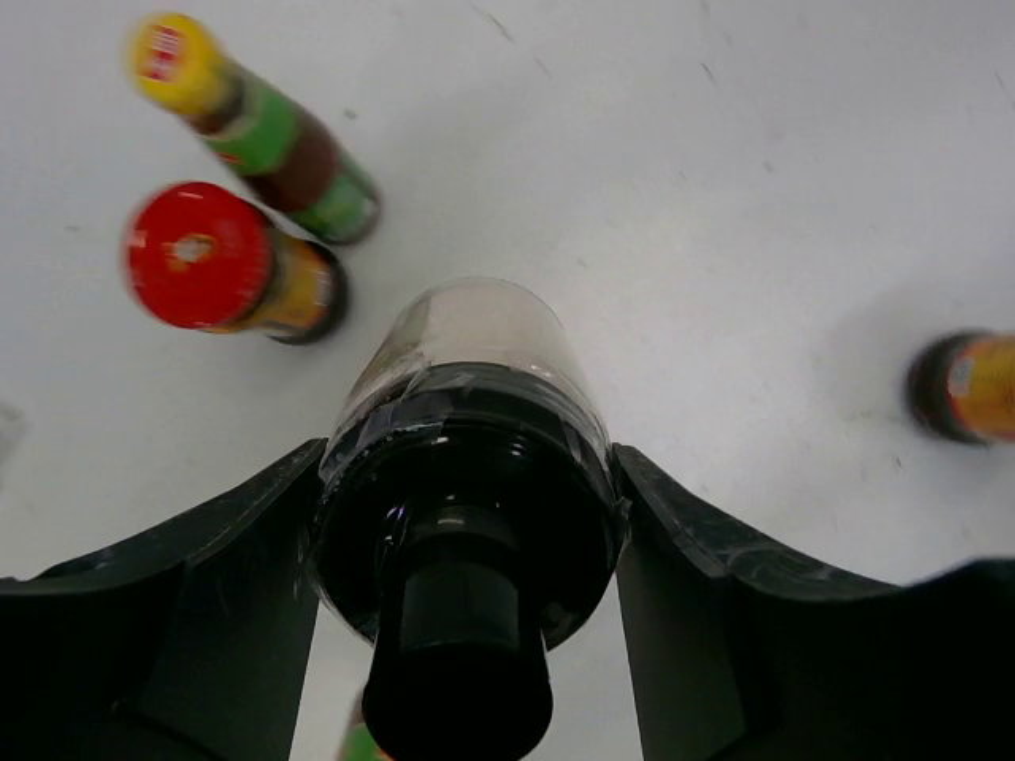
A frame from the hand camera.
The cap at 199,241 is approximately 7 centimetres in width.
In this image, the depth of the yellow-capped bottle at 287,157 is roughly 28 centimetres.
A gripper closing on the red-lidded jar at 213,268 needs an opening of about 6 centimetres.
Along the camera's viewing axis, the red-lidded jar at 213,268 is 27 centimetres out.
